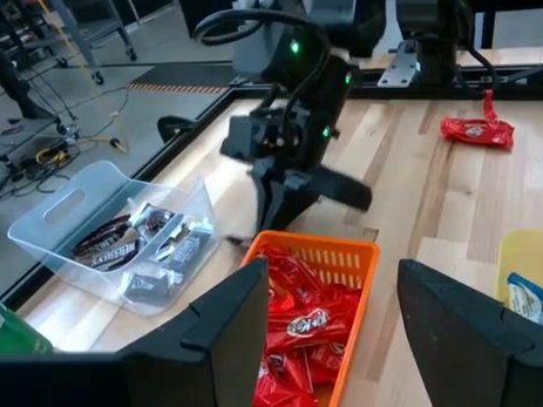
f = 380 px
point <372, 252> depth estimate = 31 cm
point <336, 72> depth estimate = 38 cm
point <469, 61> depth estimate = 60 cm
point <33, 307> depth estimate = 45 cm
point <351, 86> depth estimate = 40 cm
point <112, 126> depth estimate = 325 cm
